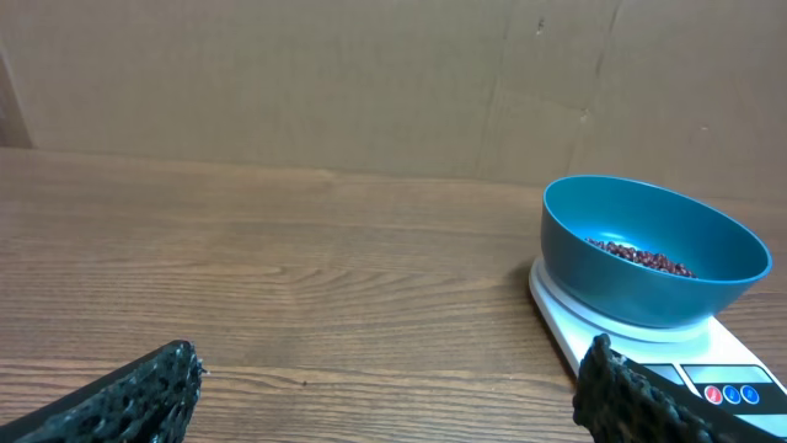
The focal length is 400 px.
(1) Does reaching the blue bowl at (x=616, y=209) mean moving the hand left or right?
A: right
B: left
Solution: A: right
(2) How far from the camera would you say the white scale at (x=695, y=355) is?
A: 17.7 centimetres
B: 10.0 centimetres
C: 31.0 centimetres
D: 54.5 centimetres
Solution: C: 31.0 centimetres
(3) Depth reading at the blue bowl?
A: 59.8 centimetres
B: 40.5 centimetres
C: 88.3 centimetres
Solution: B: 40.5 centimetres
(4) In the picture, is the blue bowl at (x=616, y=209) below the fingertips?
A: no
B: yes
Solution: A: no
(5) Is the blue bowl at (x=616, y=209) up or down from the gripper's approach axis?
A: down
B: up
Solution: A: down
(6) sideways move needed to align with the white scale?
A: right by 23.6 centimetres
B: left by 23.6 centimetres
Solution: A: right by 23.6 centimetres
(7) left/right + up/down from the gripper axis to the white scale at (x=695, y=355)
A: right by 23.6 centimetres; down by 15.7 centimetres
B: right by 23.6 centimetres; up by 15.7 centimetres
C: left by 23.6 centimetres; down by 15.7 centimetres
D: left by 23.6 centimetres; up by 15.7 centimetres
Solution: A: right by 23.6 centimetres; down by 15.7 centimetres
